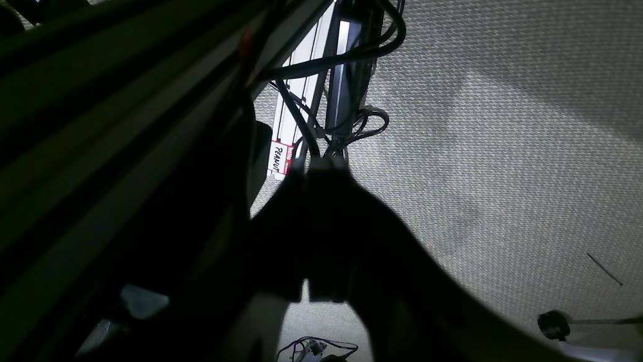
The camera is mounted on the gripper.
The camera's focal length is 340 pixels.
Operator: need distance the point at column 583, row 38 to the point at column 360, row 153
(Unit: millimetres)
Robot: Close to 383 millimetres.
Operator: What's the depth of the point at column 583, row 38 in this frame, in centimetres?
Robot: The point at column 583, row 38 sits about 47.9 centimetres away.
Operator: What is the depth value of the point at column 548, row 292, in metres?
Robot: That's 0.817 metres.
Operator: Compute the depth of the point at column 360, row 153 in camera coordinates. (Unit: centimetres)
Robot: Estimated at 68.2 centimetres.
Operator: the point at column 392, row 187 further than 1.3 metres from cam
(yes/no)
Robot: no
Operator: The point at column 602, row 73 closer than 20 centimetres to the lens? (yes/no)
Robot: no
